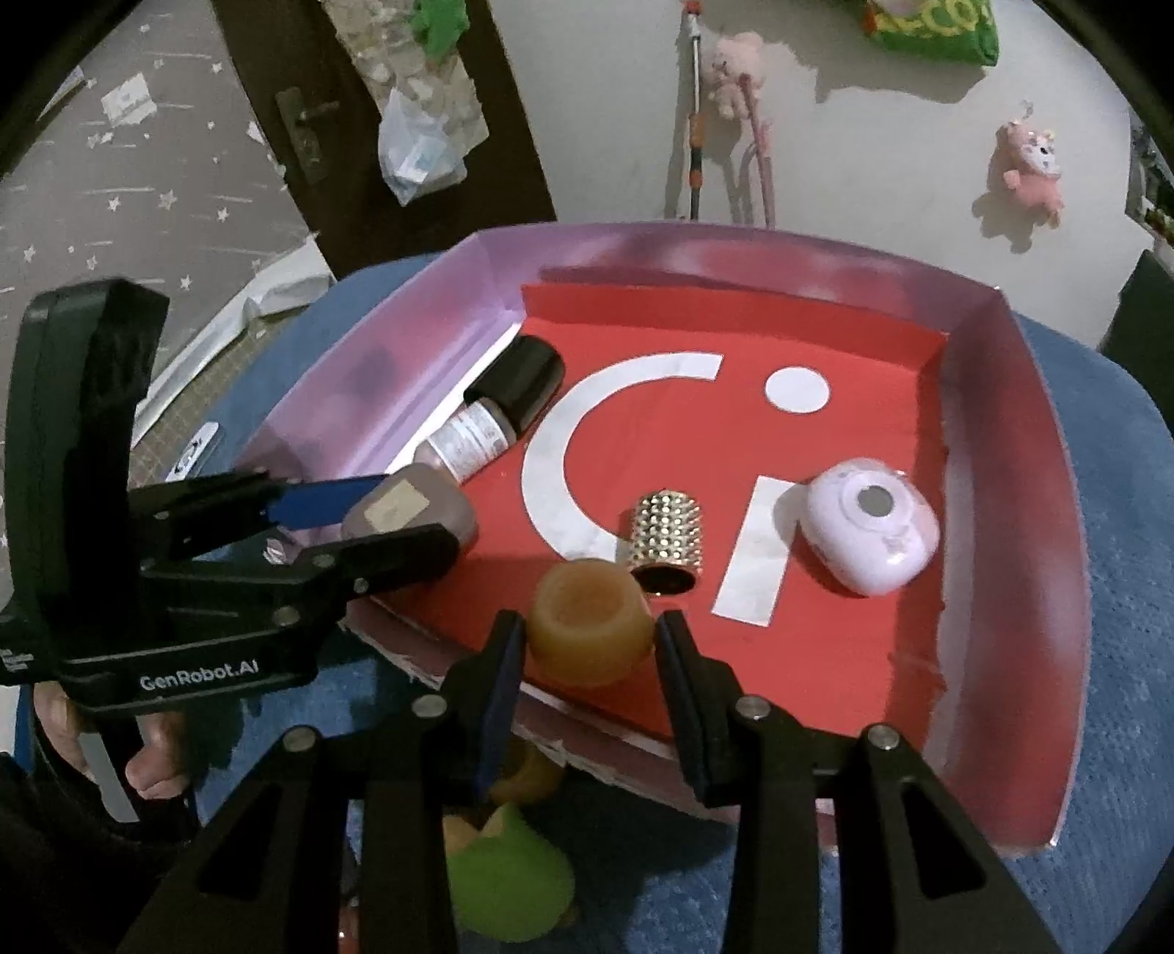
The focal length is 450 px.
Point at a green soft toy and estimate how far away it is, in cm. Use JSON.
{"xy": [507, 881], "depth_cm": 8.9}
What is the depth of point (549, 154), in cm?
111.9
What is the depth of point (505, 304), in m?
0.300
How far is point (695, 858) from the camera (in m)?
0.105
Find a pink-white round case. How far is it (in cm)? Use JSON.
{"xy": [869, 525], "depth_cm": 12.6}
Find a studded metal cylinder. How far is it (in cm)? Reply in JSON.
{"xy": [664, 539], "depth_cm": 14.5}
